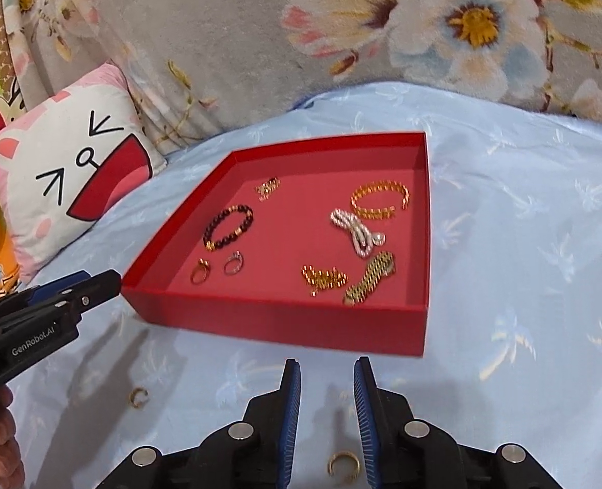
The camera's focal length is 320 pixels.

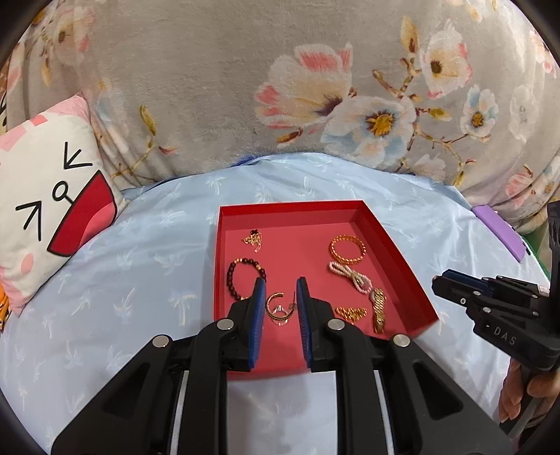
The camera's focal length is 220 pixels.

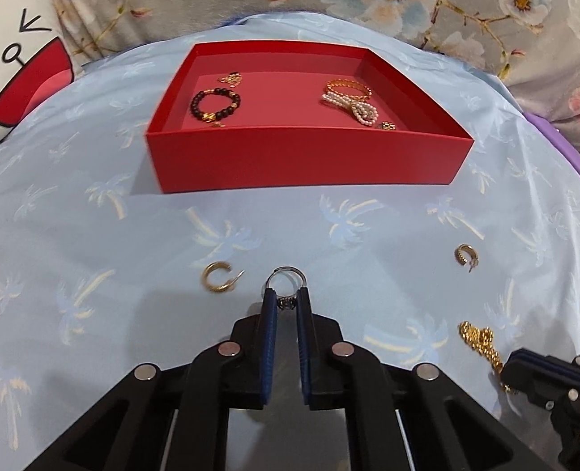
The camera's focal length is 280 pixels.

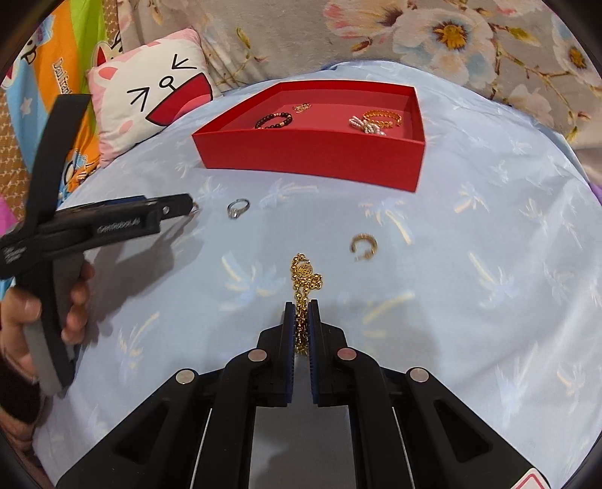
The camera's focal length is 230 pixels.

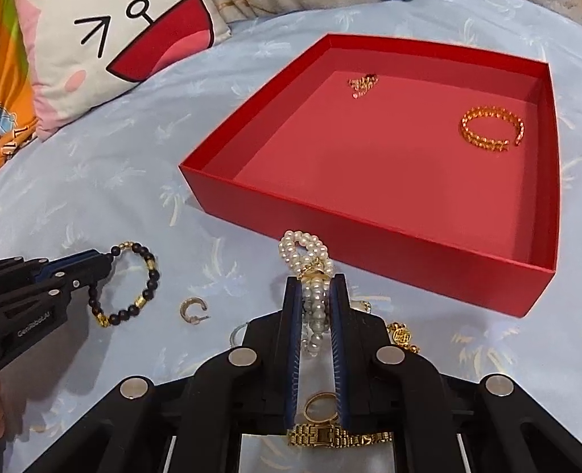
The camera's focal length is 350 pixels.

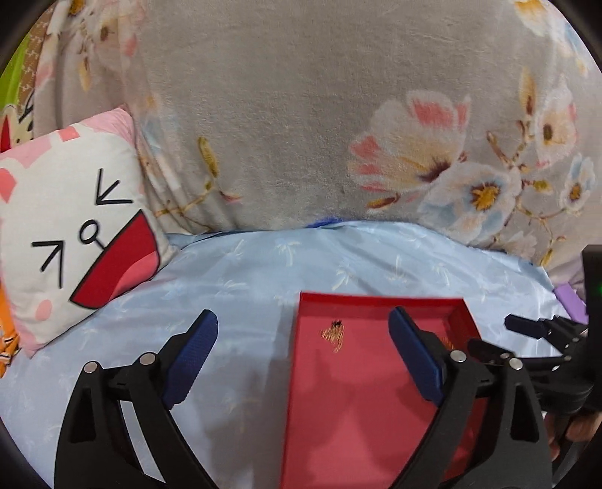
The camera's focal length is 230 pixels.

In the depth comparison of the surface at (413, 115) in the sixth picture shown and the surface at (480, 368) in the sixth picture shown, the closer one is the surface at (480, 368) in the sixth picture shown.
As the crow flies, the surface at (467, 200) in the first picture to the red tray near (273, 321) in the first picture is two hundred seventeen millimetres.
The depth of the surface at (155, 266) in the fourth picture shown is one hundred sixty-five millimetres.
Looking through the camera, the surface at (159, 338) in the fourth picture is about one hundred twenty-five millimetres away.
